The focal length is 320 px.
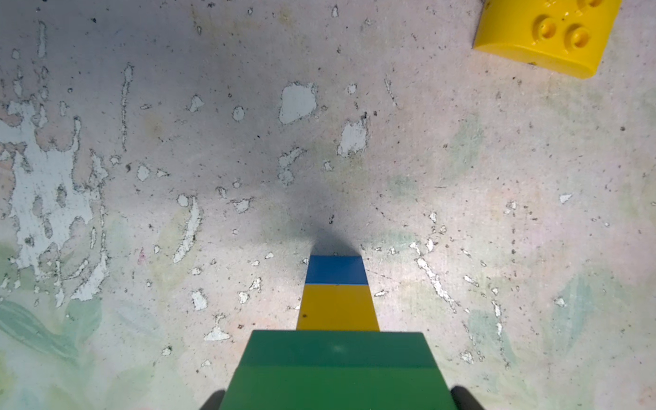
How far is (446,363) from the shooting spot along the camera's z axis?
0.637ft

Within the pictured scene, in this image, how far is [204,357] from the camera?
200 mm

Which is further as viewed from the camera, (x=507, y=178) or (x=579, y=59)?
(x=507, y=178)

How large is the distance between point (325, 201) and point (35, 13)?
0.547ft

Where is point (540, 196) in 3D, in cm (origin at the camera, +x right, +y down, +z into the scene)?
(11.7, -0.4, 17.0)

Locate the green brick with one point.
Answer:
[337, 380]

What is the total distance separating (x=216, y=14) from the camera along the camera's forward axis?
15.9cm

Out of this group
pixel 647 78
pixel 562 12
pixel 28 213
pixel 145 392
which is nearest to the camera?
pixel 562 12

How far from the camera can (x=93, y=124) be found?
0.568ft

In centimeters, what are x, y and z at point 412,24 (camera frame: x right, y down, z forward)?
(4.1, -8.2, 15.5)

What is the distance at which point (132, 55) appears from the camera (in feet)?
0.541

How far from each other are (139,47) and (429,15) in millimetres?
145

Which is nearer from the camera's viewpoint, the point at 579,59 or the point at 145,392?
the point at 579,59

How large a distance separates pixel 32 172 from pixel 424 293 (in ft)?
0.750

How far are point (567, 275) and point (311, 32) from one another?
0.190 meters

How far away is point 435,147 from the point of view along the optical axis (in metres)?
0.167

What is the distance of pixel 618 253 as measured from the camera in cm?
17.4

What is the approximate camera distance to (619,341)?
0.610ft
